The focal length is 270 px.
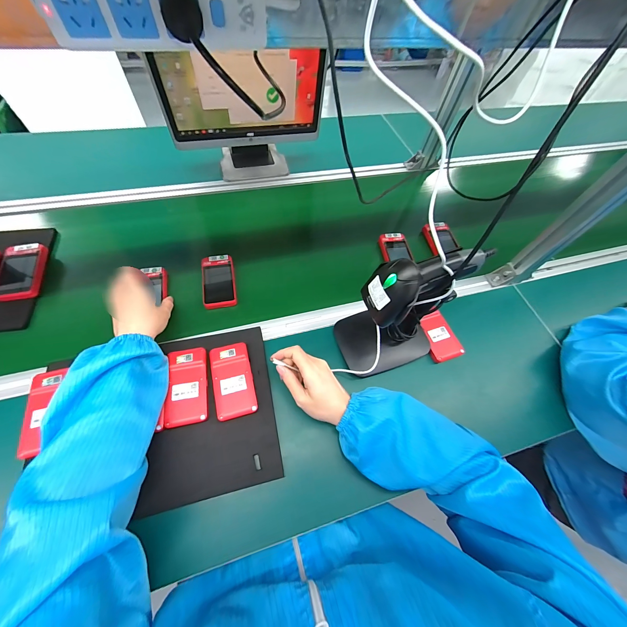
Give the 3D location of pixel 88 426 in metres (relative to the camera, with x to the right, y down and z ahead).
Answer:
(-0.260, 0.130, 0.309)

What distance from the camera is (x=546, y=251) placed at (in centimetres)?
54.0

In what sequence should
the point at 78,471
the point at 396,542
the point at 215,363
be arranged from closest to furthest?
the point at 78,471, the point at 396,542, the point at 215,363

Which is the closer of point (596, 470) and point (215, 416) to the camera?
point (215, 416)

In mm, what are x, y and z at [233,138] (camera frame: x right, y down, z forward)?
(-210, -461, 706)

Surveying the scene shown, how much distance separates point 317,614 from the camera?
8.49 inches

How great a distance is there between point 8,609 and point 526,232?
907 mm

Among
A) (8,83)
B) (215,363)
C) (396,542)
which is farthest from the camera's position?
(8,83)

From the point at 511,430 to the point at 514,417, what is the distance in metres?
0.029

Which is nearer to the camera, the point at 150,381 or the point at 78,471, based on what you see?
the point at 78,471

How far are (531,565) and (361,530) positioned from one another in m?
0.214

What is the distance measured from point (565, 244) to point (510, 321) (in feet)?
0.617

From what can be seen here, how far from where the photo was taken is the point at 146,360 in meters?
0.403

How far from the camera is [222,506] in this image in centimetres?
37.6

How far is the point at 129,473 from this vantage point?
0.307 meters

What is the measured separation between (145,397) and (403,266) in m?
0.382

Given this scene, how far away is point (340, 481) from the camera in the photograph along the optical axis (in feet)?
1.364

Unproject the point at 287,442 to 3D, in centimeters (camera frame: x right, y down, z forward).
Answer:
(-4.2, 20.6, 42.8)

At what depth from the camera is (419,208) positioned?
92.4cm

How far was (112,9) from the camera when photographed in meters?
0.238

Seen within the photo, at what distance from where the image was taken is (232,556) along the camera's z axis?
0.358 meters

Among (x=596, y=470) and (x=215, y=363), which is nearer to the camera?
(x=215, y=363)

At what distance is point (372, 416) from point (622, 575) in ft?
5.151
